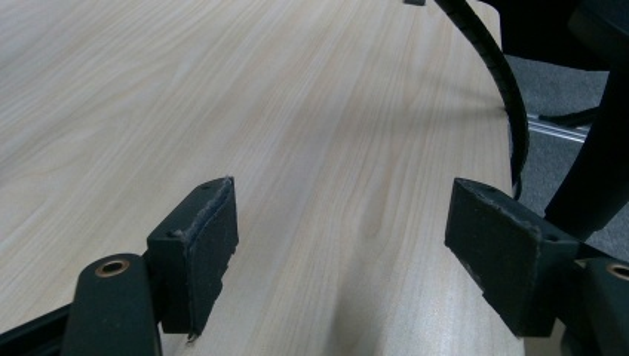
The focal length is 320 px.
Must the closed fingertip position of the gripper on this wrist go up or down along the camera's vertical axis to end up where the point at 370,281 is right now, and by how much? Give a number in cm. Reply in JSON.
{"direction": "down", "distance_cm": 3.9}

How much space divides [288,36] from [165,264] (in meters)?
0.243

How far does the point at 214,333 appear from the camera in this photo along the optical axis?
0.128 meters

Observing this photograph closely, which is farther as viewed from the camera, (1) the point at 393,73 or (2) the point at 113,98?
(1) the point at 393,73

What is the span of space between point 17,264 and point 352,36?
0.862 ft

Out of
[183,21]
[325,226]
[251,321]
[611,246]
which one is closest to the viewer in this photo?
[251,321]

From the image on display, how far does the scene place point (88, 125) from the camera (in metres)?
0.195

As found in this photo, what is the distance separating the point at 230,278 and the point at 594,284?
124 millimetres

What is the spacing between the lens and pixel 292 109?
21.2 cm

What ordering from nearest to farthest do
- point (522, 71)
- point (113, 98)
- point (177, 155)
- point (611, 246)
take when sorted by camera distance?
point (177, 155)
point (113, 98)
point (611, 246)
point (522, 71)

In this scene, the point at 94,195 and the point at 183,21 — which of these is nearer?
the point at 94,195

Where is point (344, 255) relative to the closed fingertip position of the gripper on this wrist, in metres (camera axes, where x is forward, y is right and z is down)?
(0.038, 0.005, 0.029)

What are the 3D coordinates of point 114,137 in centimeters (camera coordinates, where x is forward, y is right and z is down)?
(19.0, -11.8, -2.4)

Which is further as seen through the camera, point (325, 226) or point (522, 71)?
point (522, 71)

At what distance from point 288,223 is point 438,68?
177 millimetres

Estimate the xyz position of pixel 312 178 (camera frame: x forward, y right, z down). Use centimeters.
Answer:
(17.8, -0.1, 0.0)

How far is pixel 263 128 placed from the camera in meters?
0.200

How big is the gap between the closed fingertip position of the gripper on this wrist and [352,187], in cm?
6.3

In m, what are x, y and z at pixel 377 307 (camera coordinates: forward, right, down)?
(0.137, 0.027, 0.055)

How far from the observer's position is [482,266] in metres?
0.085

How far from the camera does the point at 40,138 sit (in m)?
0.186

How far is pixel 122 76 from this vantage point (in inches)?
8.87

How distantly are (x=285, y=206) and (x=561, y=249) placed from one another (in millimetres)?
120

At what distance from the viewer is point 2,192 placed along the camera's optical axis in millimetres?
163

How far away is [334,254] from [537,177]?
114.1 centimetres

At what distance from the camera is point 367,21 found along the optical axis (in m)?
0.289

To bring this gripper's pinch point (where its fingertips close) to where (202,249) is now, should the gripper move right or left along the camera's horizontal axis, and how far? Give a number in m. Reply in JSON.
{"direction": "left", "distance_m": 0.035}
